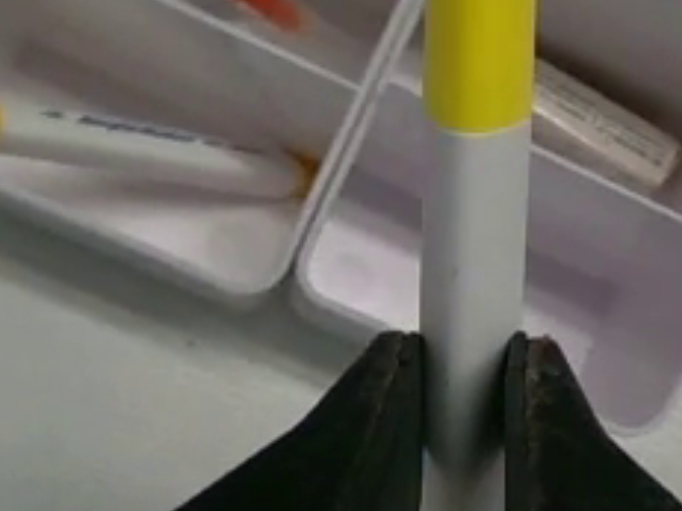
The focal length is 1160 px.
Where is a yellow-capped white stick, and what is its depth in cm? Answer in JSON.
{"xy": [473, 193], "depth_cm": 13.6}
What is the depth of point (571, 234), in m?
0.313
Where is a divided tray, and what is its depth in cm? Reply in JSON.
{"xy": [621, 311], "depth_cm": 33.7}
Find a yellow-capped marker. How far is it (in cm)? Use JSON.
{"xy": [72, 128], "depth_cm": 25.6}
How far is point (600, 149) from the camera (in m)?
0.327
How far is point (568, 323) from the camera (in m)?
0.346
